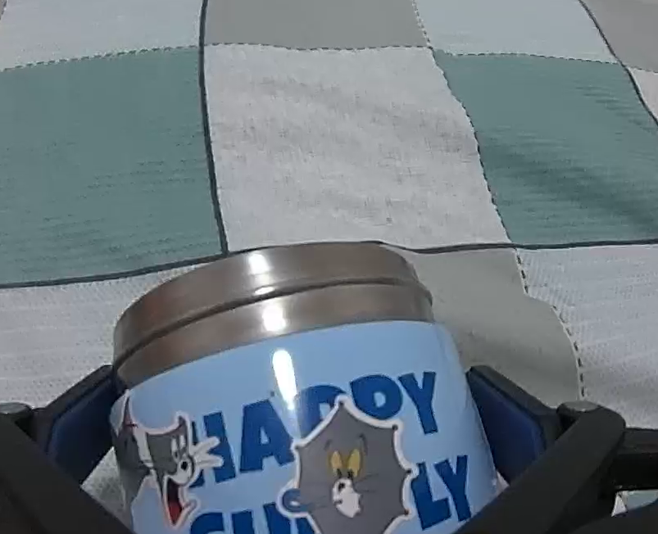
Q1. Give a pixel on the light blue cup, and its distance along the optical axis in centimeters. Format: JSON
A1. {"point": [301, 416], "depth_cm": 10.3}

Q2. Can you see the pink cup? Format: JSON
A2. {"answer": false}

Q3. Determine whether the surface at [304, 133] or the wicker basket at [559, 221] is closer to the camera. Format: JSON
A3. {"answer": null}

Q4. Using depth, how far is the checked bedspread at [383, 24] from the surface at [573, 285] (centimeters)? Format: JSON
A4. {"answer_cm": 14.4}

